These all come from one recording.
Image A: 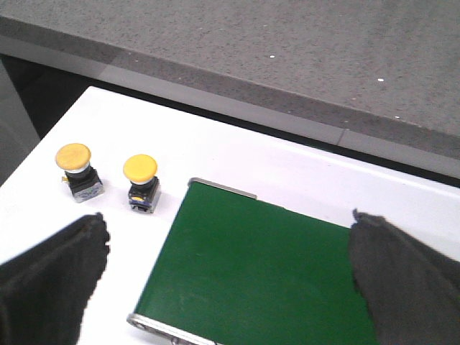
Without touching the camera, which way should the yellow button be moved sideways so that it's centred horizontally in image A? right
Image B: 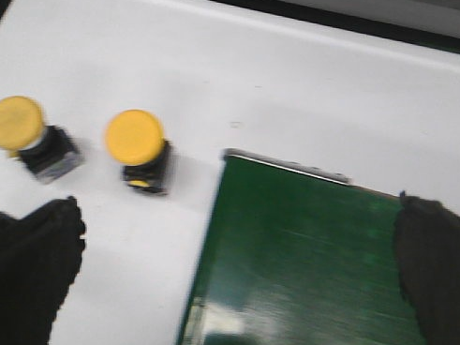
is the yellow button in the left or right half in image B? left
